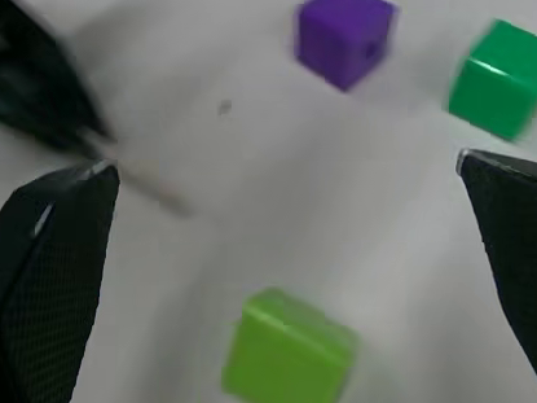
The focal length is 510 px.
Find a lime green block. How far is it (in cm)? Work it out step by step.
Position in the image: (286, 362)
Endpoints: (234, 332), (342, 391)
Apparent size = √((342 − 234)² + (391 − 332)²) = 123 px
Physical size ≈ 3.0 cm
Distance from the camera = focal length × physical size / apparent size = 510 × 3.0 / 123 = 12.4 cm
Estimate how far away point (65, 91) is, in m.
0.174
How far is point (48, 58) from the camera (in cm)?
17.4
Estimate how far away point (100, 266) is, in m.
0.094
